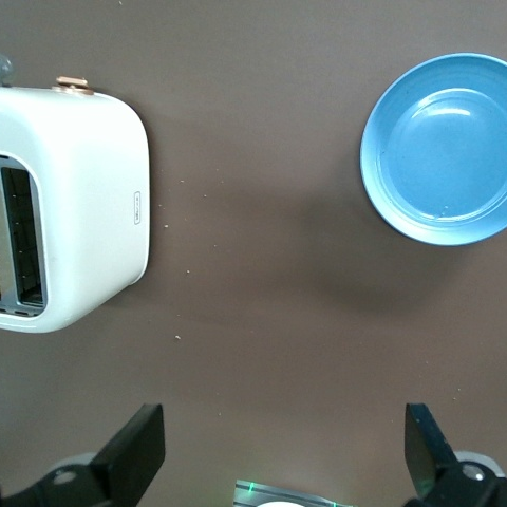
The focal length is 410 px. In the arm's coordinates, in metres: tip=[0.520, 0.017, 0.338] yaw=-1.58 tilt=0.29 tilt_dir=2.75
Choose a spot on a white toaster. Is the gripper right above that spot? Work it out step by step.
White toaster: at (77, 202)
Spot straight below the gripper: (334, 208)
Error right in the image ≈ -0.220 m
Error up in the image ≈ 0.040 m
Image right, in the arm's axes = (cos(yaw), sin(yaw)) = (cos(-1.58), sin(-1.58)) = (-0.009, -1.000)
Image up, in the arm's axes = (-sin(yaw), cos(yaw)) = (1.000, -0.009)
Move = error right · image right + error up · image up = -0.220 · (-0.009, -1.000) + 0.040 · (1.000, -0.009) = (0.042, 0.220) m
Target = tip + move = (0.520, 0.017) + (0.042, 0.220) = (0.562, 0.237) m
Length of the move = √(0.042² + 0.220²) = 0.224 m
Lined up (within 0.02 m)? 0.224 ≥ 0.02, so no
